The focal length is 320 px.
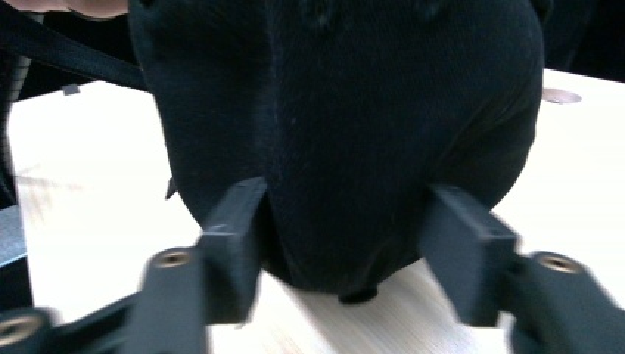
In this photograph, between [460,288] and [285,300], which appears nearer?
[460,288]

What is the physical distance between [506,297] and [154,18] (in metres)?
0.107

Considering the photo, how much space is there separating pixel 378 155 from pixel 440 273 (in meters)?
0.036

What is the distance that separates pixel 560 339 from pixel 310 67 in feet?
0.217

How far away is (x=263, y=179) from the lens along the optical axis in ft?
0.315

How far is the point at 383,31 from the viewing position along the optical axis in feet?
0.226

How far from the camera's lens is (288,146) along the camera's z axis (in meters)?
0.078

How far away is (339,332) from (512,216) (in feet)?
0.479

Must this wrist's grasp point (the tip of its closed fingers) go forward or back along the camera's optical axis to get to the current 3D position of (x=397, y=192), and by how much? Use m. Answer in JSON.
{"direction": "back", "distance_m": 0.023}

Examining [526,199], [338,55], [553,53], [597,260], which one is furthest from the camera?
[553,53]

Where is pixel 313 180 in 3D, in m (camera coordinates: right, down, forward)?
(0.000, 0.001, 0.082)

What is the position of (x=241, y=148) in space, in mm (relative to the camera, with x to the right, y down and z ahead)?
(-21, -9, 97)

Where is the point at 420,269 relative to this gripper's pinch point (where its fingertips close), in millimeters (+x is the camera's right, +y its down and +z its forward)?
(58, 50, 84)

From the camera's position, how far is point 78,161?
0.336 meters

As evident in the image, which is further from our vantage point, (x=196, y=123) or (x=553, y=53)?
(x=553, y=53)

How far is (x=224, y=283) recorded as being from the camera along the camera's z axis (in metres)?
0.070

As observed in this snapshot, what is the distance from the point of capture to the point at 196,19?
7.8cm

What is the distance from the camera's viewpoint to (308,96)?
0.072 metres

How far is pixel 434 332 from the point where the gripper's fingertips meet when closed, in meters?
0.107

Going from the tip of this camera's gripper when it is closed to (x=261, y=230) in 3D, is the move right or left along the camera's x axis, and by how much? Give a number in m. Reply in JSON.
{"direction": "left", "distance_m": 0.022}

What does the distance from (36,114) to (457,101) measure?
1.847 ft

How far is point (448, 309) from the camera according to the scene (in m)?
0.175

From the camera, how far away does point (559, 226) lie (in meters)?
0.212

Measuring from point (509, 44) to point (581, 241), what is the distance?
189 mm

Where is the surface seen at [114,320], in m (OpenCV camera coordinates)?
(-0.038, 0.028, 0.062)

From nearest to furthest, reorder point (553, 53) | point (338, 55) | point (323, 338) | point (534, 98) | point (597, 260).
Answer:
point (338, 55) → point (534, 98) → point (323, 338) → point (597, 260) → point (553, 53)
